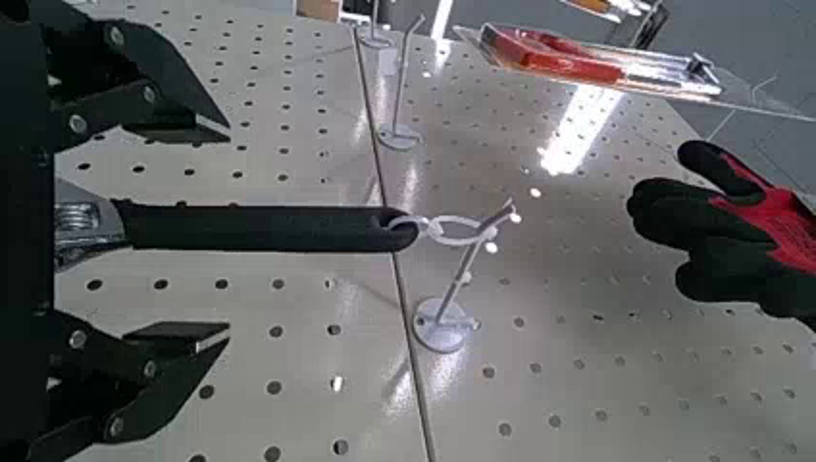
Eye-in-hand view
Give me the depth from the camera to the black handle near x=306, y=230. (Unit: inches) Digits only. 5.6
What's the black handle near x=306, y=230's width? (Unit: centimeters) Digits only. 1.6
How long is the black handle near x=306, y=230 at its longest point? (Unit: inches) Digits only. 3.8
